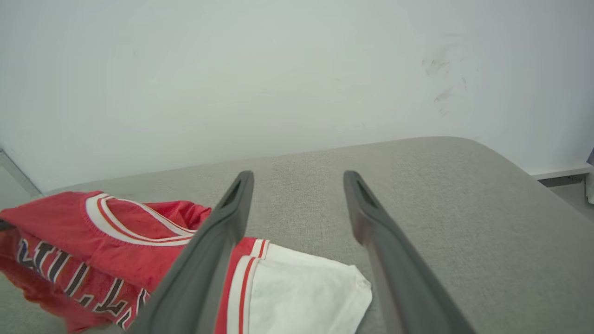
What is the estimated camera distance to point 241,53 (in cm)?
55.3

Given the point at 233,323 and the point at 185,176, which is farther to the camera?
the point at 185,176

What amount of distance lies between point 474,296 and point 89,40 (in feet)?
2.911

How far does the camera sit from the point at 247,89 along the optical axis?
597 mm

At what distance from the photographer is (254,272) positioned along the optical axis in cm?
20.4

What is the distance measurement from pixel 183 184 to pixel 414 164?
431mm

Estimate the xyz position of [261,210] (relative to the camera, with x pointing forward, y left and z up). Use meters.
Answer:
(0.335, 0.051, -0.068)

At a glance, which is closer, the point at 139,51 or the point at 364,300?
the point at 364,300

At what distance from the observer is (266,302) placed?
0.619ft

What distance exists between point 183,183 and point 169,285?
0.432 meters

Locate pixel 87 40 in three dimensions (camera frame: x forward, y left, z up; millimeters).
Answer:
(547, 527, 317)

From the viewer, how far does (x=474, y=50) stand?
52.8 centimetres

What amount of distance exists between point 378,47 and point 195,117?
1.696 ft

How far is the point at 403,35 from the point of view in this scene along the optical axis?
520 mm

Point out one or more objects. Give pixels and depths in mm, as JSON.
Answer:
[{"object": "garment", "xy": [116, 241], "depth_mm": 214}]

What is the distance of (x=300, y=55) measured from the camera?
1.811 ft

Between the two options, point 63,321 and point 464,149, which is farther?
point 464,149

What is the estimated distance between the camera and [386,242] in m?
0.072
